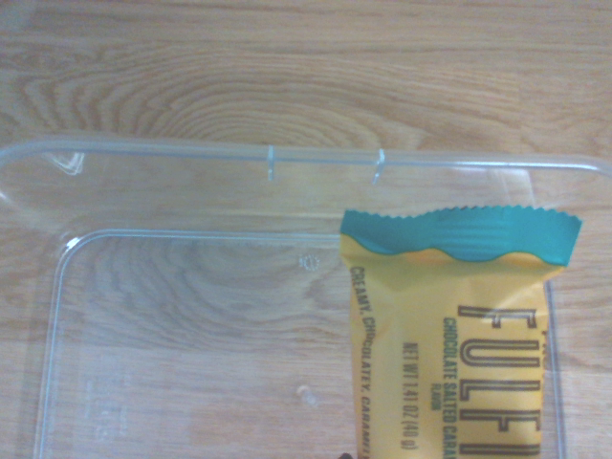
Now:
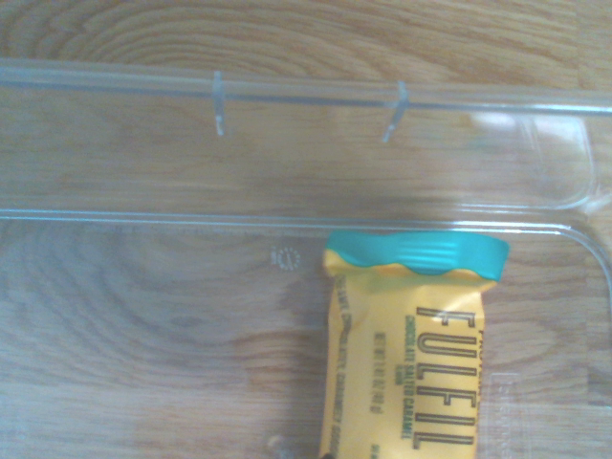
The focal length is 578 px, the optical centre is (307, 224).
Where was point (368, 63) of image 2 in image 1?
[367, 128]
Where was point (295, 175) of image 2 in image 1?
[315, 206]
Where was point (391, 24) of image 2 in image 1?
[383, 100]
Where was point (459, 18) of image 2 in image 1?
[432, 95]
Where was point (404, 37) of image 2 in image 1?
[392, 109]
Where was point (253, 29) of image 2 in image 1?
[287, 105]
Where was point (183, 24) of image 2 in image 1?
[238, 103]
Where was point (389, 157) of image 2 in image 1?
[383, 193]
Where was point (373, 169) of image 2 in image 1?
[372, 202]
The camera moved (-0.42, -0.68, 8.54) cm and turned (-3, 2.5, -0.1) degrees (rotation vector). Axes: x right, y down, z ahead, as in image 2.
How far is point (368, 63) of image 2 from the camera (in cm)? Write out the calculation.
Same point in image 1: (367, 128)
Lens distortion: small
With the camera's turn undone = (367, 128) rotated by (3, -2.5, 0.1) degrees = (342, 97)
Disparity in y = 97 - 63 = 34 px
Pixels from centre = 97 - 224 = -127 px
Depth = (focal length * move down - pixels from centre * move ahead) / disparity = (578 * (-0.68) - (-127) * 8.54) / 34 = (-393.04 - (-1084.58)) / 34 = 691.54 / 34 = 20.3 cm
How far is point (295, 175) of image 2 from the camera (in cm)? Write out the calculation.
Same point in image 1: (315, 206)
Lens distortion: small
With the camera's turn undone = (315, 206) rotated by (3, -2.5, 0.1) degrees = (290, 176)
Disparity in x = 290 - 295 = -5 px, too small to triangulate
Depth by eye ≈ 21.1 cm
